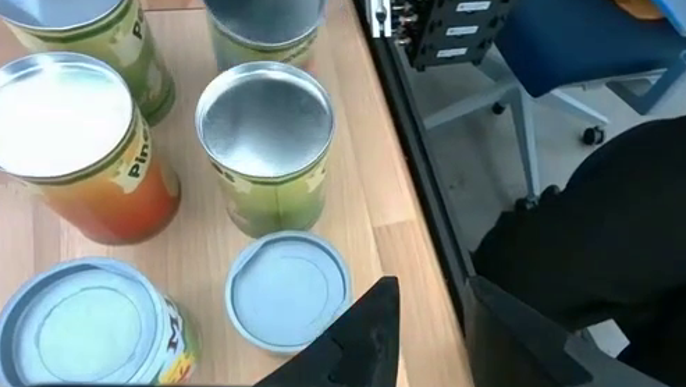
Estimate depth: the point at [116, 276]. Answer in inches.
~8.3 in.
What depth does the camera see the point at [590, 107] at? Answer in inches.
~55.2 in.
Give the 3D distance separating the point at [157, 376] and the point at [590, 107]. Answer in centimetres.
~153.1 cm.
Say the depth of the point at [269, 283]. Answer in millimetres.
~243 mm.
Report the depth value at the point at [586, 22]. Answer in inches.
~34.7 in.
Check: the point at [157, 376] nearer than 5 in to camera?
No.
